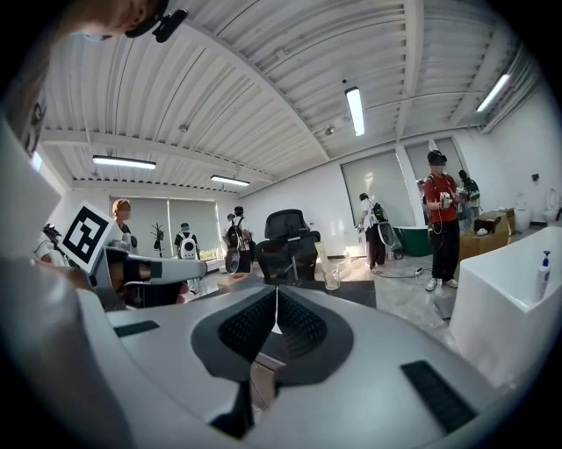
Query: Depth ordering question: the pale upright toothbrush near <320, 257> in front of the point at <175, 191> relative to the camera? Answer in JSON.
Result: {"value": true}
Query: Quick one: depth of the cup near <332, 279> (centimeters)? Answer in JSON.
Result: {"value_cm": 54.0}
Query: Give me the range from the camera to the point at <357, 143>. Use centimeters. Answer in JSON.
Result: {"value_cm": 287.0}
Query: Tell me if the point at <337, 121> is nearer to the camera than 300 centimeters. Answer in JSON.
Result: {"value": true}
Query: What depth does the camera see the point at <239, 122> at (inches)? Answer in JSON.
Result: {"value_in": 72.1}
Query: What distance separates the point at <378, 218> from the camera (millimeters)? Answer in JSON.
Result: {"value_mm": 2372}
